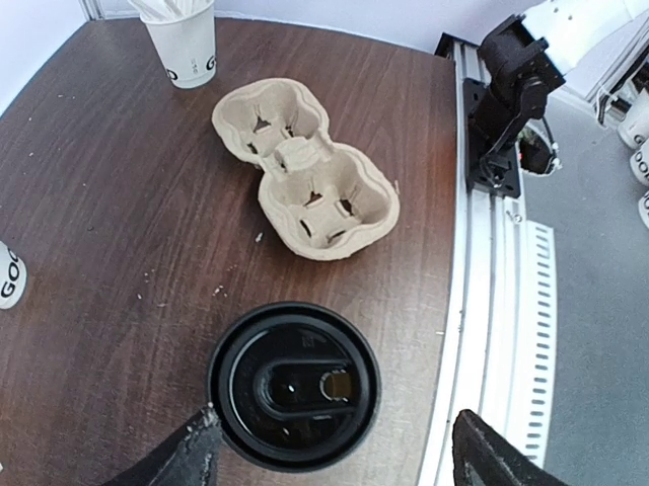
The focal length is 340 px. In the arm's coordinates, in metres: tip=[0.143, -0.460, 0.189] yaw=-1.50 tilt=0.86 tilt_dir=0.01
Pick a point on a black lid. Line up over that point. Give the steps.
Black lid: pixel (294, 382)
Going straight down, the gripper lands at: (327, 419)
Error right in the image ≈ -0.015 m
Error up in the image ≈ 0.017 m
Image right, in the arm's axes = (cos(yaw), sin(yaw)) = (cos(-1.50), sin(-1.50)) = (0.071, -0.997)
Image up, in the arm's axes = (-sin(yaw), cos(yaw)) = (0.997, 0.071)
Move = error right * image right + error up * image up = -0.015 * (0.071, -0.997) + 0.017 * (0.997, 0.071) = (0.016, 0.016) m
Goal = tip + move = (0.143, -0.460) + (0.016, 0.016) = (0.159, -0.444) m
Distance to move = sqrt(0.016^2 + 0.016^2) = 0.023 m
Lined up before moving (within 0.02 m)? 0.023 >= 0.02, so no
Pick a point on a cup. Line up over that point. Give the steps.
Cup: pixel (184, 41)
Going straight down, the gripper lands at: (327, 419)
Error right in the image ≈ -0.167 m
Error up in the image ≈ 0.352 m
Image right, in the arm's axes = (cos(yaw), sin(yaw)) = (cos(-1.50), sin(-1.50)) = (0.071, -0.997)
Image up, in the arm's axes = (-sin(yaw), cos(yaw)) = (0.997, 0.071)
Move = error right * image right + error up * image up = -0.167 * (0.071, -0.997) + 0.352 * (0.997, 0.071) = (0.339, 0.191) m
Goal = tip + move = (0.143, -0.460) + (0.339, 0.191) = (0.482, -0.269) m
Distance to move = sqrt(0.339^2 + 0.191^2) = 0.389 m
Lined up before moving (within 0.02 m)? 0.389 >= 0.02, so no
